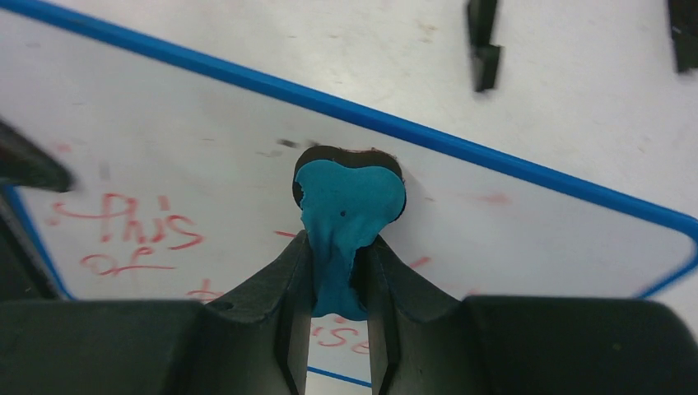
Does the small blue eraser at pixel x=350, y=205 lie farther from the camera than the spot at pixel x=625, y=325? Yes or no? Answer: Yes
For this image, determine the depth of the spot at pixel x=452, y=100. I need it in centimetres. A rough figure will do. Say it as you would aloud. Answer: Twenty-four centimetres
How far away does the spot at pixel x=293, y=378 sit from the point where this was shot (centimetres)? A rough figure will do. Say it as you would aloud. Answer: Nine centimetres
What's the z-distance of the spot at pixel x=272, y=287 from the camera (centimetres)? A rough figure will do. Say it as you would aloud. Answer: Nine centimetres
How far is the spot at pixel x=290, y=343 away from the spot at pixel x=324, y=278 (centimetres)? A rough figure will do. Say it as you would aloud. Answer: Four centimetres
